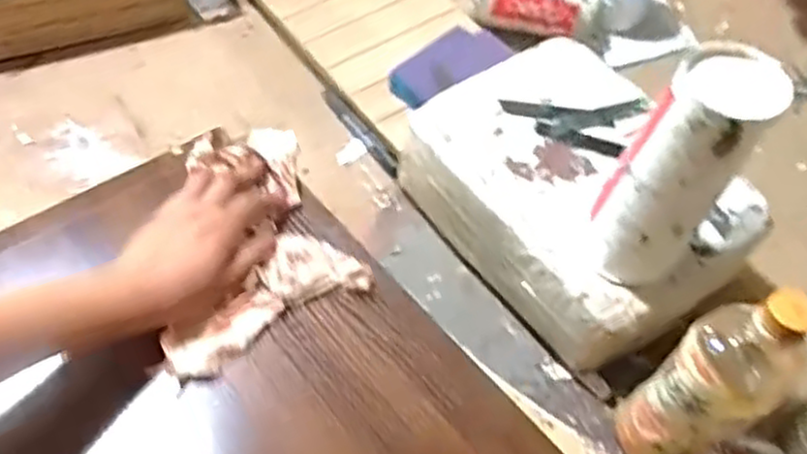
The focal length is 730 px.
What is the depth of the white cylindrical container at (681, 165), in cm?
52.3
